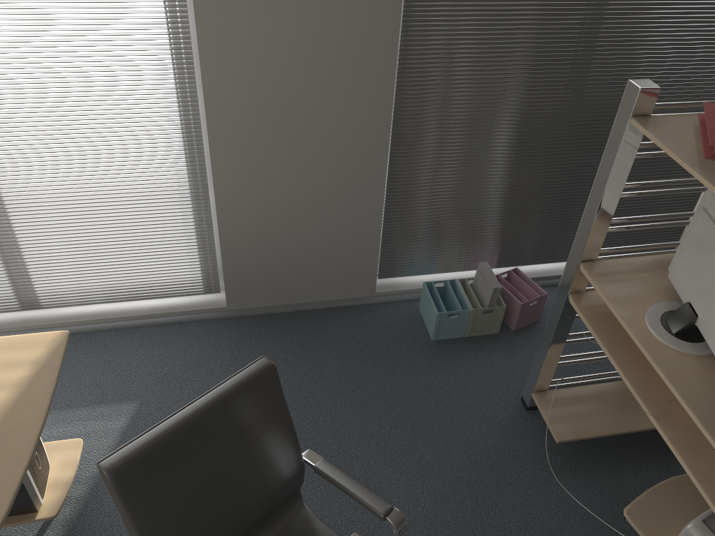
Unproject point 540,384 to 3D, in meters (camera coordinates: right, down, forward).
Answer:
(0.81, 0.52, 2.76)

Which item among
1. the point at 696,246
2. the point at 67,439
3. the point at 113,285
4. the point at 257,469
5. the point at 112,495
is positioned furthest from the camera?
the point at 113,285

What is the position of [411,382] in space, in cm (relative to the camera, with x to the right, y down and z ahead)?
(26, 55, 297)

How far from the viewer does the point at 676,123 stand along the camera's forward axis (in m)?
1.92

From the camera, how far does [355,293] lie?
3362 mm

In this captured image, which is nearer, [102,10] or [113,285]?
[102,10]

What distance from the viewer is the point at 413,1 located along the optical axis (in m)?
2.51

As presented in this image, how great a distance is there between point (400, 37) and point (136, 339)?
1914mm

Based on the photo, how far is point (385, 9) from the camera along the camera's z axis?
244cm

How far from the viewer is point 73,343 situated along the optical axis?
10.0ft

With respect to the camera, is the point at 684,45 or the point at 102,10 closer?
the point at 102,10

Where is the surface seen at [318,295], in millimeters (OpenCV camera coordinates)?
(-211, 148, 3318)

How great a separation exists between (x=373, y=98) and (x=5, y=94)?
4.79ft

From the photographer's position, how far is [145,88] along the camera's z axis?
8.23ft

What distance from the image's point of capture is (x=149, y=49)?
2416 mm

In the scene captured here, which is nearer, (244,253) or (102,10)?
(102,10)

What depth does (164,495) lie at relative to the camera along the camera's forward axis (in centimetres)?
148

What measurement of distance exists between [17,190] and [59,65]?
2.02ft

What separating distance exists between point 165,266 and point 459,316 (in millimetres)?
1491

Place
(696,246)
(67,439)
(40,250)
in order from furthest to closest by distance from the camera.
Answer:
(40,250) → (67,439) → (696,246)

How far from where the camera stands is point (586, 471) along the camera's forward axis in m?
2.64

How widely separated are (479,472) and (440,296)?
103cm

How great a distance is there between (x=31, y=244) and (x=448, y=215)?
6.65 feet
